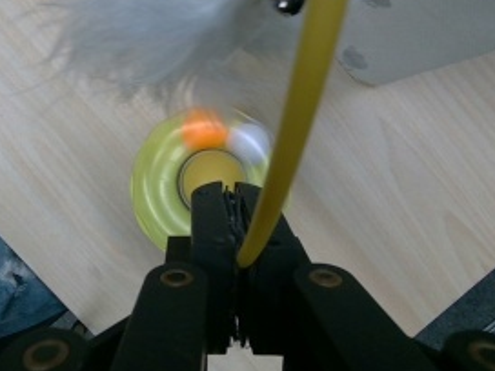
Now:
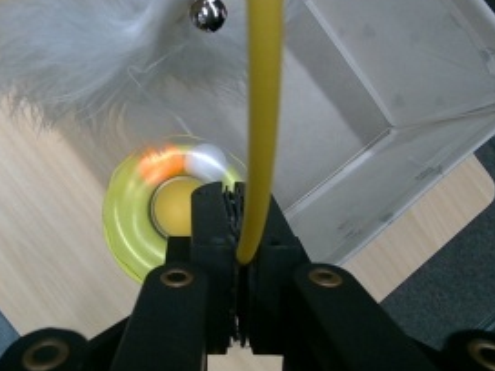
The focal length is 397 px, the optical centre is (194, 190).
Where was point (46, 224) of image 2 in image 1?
[29, 48]
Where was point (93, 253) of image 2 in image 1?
[115, 96]
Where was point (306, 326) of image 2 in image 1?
on the gripper
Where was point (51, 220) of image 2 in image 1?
[37, 41]
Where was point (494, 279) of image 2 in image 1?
out of view
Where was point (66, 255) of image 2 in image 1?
[68, 101]
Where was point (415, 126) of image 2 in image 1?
out of view
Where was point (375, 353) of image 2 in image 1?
on the gripper
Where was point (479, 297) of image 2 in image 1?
out of view
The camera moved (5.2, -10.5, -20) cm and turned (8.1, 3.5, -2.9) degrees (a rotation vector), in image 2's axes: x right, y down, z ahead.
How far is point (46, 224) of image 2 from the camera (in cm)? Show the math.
In image 1: (29, 48)
Lens distortion: small
Without the rotation = (29, 48) rotated by (-8.1, -3.5, 2.9) degrees = (13, 97)
Shift in y = 97 − 224 = -127 px
Pixels from centre = 97 − 190 = -93 px
Depth = (focal length × move down − pixels from centre × move ahead) ÷ shift = (397 × (-10.5) − (-93) × (-20)) ÷ (-127) = (-4168.5 − 1860) ÷ (-127) = -6028.5 ÷ (-127) = 47.5 cm
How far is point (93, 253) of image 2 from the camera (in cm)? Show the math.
In image 1: (115, 96)
Lens distortion: small
Without the rotation = (115, 96) rotated by (-8.1, -3.5, 2.9) degrees = (95, 148)
Shift in y = 148 − 253 = -105 px
Pixels from centre = 148 − 190 = -42 px
Depth = (focal length × move down − pixels from centre × move ahead) ÷ shift = (397 × (-10.5) − (-42) × (-20)) ÷ (-105) = (-4168.5 − 840) ÷ (-105) = -5008.5 ÷ (-105) = 47.7 cm
